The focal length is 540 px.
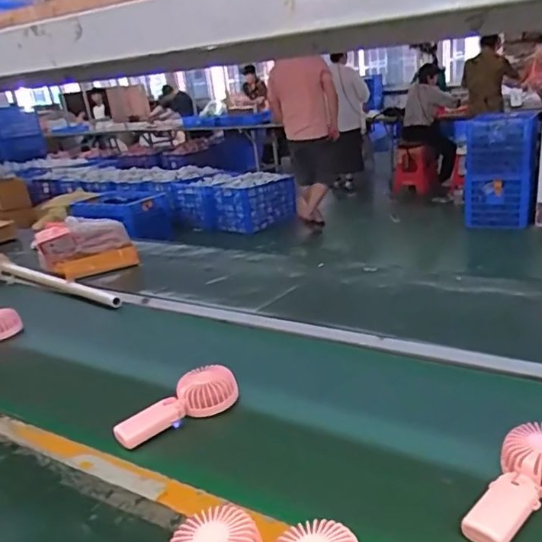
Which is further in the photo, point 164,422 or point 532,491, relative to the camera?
point 164,422

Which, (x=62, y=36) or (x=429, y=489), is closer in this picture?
(x=62, y=36)

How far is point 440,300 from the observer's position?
1101 mm

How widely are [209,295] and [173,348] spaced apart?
262mm

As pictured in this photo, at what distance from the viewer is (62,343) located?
1.155 m

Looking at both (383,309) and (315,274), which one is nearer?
(383,309)

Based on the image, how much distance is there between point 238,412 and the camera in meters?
0.781

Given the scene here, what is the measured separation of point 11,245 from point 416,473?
1.521 meters

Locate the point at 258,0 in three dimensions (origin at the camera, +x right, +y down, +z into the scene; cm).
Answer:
(-0.7, -18.5, 38.9)

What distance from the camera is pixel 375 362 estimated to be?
34.37 inches

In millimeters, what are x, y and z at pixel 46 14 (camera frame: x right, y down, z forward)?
(-189, -217, 498)

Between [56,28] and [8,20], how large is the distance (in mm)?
59

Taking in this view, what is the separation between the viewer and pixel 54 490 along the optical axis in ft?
2.192

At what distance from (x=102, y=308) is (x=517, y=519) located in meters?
0.985

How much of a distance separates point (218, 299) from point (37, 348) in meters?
0.375

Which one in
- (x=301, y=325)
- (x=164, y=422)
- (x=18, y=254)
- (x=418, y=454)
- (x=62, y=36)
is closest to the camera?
(x=62, y=36)

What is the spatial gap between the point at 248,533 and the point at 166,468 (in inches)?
9.06

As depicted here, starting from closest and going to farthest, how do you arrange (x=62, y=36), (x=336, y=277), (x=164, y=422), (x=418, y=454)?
(x=62, y=36) < (x=418, y=454) < (x=164, y=422) < (x=336, y=277)

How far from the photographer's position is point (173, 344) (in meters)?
1.032

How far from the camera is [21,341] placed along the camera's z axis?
111.3cm

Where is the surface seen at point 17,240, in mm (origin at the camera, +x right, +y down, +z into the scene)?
(-772, -88, 1752)

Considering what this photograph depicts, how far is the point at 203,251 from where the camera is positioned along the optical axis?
5.149 feet

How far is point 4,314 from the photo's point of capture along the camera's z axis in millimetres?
1134
